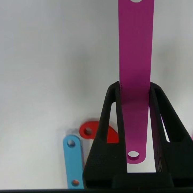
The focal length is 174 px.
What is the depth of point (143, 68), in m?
0.12
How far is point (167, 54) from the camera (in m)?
0.19
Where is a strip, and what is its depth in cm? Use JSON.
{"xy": [136, 53], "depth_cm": 11.3}
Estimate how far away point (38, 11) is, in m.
0.19
